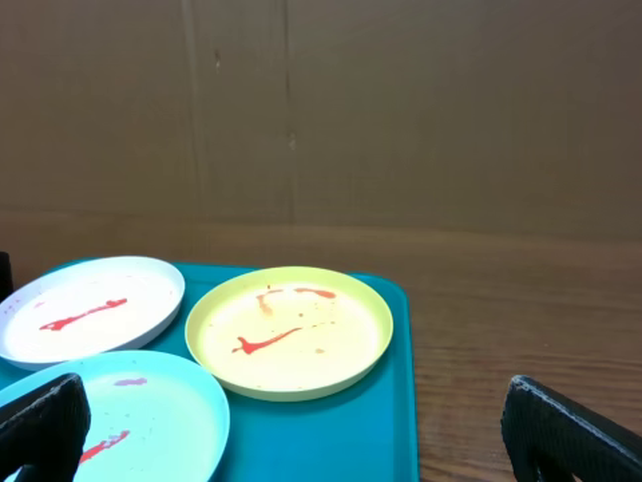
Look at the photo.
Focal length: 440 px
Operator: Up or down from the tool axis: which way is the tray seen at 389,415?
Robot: down
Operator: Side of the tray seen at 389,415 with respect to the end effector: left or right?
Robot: right
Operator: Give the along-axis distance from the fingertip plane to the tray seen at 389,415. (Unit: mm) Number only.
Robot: 161
